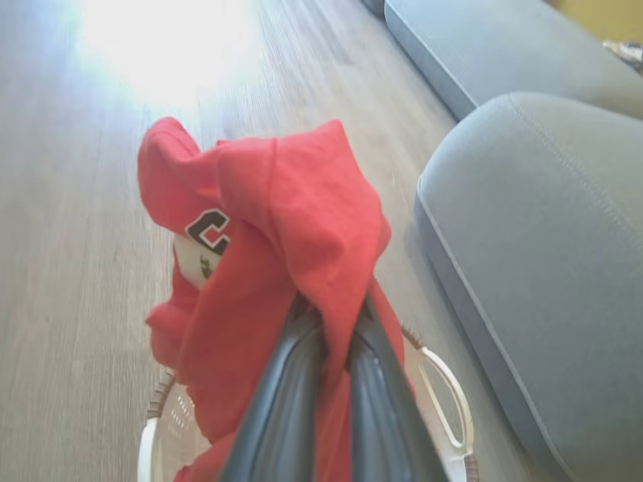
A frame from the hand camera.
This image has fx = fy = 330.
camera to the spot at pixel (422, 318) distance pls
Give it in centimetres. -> Around 60 cm
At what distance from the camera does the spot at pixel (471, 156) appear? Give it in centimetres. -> Around 50 cm
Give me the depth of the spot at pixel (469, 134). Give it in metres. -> Around 0.51 m
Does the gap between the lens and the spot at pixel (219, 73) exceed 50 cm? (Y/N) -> Y
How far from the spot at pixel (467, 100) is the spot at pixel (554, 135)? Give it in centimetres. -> Around 67 cm
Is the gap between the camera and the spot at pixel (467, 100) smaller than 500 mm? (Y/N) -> N
